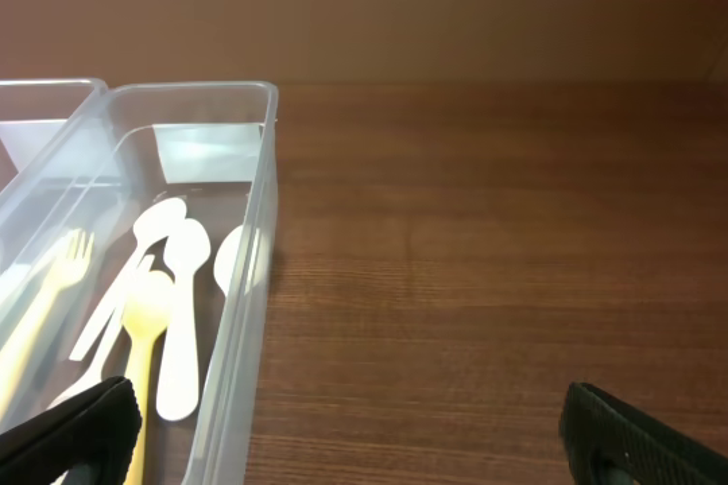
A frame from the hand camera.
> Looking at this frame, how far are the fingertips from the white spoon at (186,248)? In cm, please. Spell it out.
Twenty-six centimetres.
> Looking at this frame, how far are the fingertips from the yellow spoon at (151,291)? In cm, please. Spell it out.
Twenty-four centimetres.
